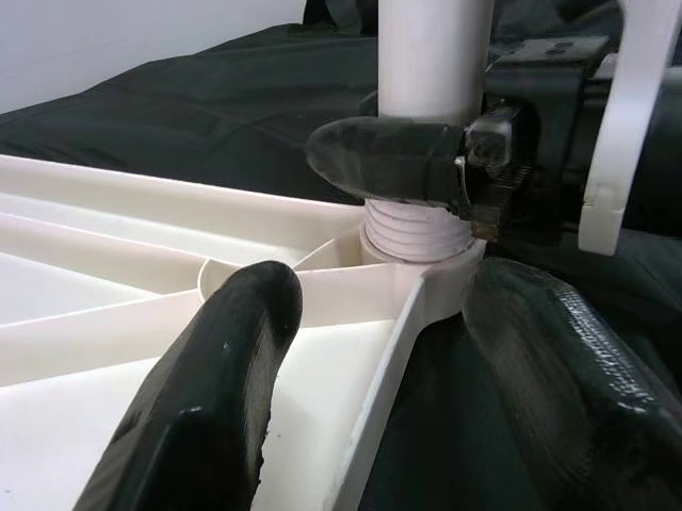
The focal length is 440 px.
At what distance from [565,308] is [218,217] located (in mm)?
189

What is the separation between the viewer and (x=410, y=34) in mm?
124

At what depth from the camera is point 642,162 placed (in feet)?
0.352

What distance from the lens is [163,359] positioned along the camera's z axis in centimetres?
6.6

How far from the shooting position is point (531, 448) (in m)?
0.071

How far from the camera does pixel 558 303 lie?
7.0 centimetres

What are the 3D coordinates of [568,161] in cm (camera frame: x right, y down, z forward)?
(6.0, -2.5, 11.6)

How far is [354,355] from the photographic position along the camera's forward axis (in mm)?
166

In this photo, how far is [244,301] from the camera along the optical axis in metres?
0.075

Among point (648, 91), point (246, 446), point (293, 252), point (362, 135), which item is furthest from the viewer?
point (293, 252)

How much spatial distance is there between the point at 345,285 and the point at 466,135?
0.244 feet

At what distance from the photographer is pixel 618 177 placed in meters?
0.108

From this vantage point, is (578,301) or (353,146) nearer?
(578,301)

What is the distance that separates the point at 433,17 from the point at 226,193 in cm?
13.1

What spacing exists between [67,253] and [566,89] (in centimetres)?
22.6

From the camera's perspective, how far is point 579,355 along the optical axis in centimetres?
6.3

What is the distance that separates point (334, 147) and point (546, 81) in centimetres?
6.6

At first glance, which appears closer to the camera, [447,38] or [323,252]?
[447,38]

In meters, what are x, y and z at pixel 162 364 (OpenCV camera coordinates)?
(-0.027, 0.016, 0.064)

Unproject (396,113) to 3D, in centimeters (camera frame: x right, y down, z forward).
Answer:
(1.7, -4.5, 13.8)

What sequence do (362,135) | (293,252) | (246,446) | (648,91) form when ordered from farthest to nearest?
(293,252) → (362,135) → (648,91) → (246,446)

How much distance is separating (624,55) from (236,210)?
0.171 metres

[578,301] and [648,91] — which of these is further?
[648,91]
